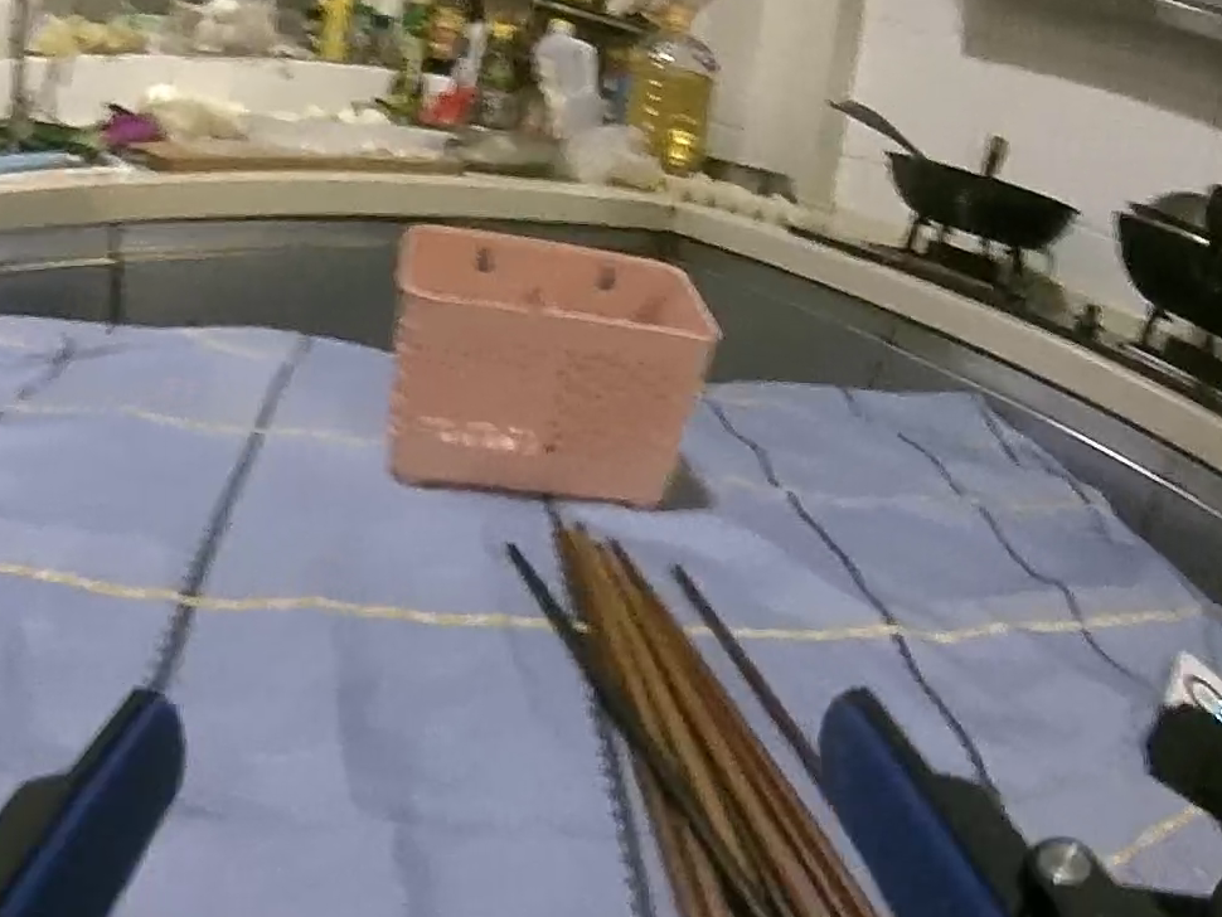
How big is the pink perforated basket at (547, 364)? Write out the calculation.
Physical size ≈ 15.7 cm
Edge pixels: (396, 351), (702, 381)
Apparent size = √((702 − 396)² + (381 − 351)²) = 307 px
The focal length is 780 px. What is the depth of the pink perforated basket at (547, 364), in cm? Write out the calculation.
Distance = focal length × physical size ÷ apparent size = 780 × 15.7 ÷ 307 = 39.9 cm
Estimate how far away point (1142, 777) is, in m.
0.26
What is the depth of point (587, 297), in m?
0.46
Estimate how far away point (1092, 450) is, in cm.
62.8
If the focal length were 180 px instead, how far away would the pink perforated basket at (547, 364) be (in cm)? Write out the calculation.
Distance = focal length × physical size ÷ apparent size = 180 × 15.7 ÷ 307 = 9.2 cm
